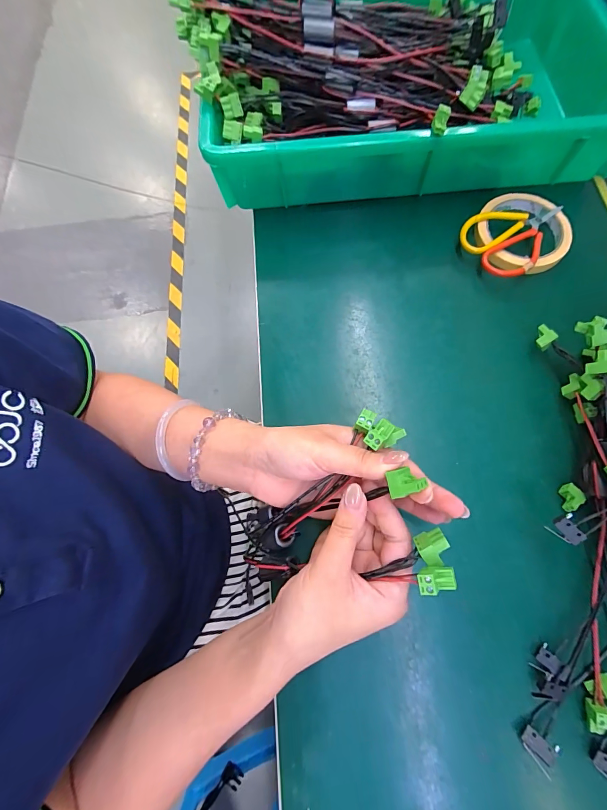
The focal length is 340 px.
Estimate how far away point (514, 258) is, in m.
0.350
